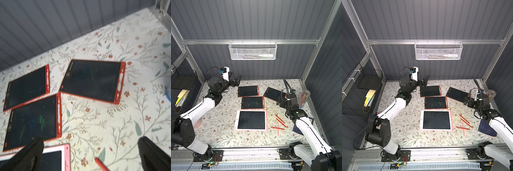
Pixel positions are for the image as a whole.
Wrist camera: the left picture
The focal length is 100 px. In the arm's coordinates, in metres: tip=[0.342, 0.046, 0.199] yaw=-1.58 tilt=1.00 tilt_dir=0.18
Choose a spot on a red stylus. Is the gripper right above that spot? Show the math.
Red stylus: pixel (103, 166)
Going straight down, the gripper lands at: (113, 144)
Offset right in the picture ≈ -0.030 m
Offset up in the picture ≈ -0.044 m
Picture right, in the arm's axes = (cos(yaw), sin(yaw)) = (cos(-1.58), sin(-1.58)) = (-0.009, -1.000)
Picture up, in the arm's axes = (-sin(yaw), cos(yaw)) = (1.000, -0.009)
Move = offset right × picture right + offset up × picture up = -0.030 × (-0.009, -1.000) + (-0.044) × (1.000, -0.009) = (-0.044, 0.030) m
New position = tip + move = (0.342, 0.046) + (-0.044, 0.030) = (0.298, 0.076) m
Distance to move = √((-0.044)² + 0.030²) = 0.053 m
Lined up (within 0.02 m)? 0.053 ≥ 0.02, so no
